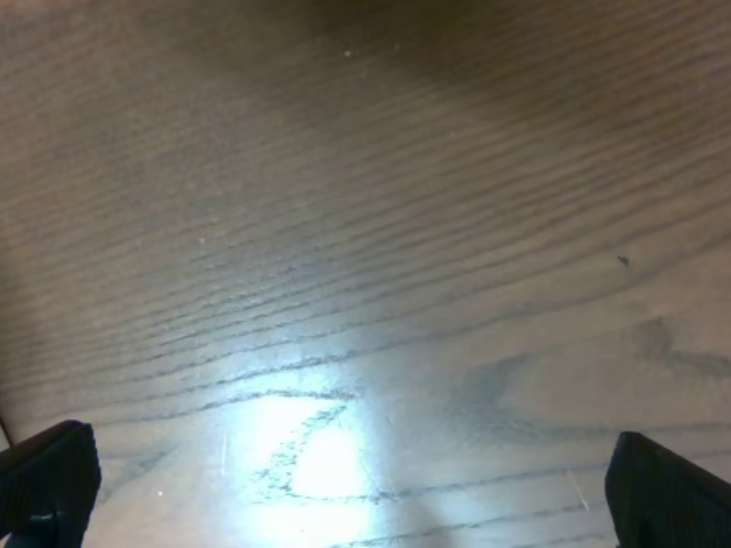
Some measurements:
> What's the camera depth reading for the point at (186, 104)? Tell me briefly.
The depth is 20.1 centimetres.
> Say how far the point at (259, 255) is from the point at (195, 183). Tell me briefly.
It's about 3.8 centimetres.
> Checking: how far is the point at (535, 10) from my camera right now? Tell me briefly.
Around 19.4 centimetres.
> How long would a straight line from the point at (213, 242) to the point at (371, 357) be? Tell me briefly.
They're about 8.0 centimetres apart.
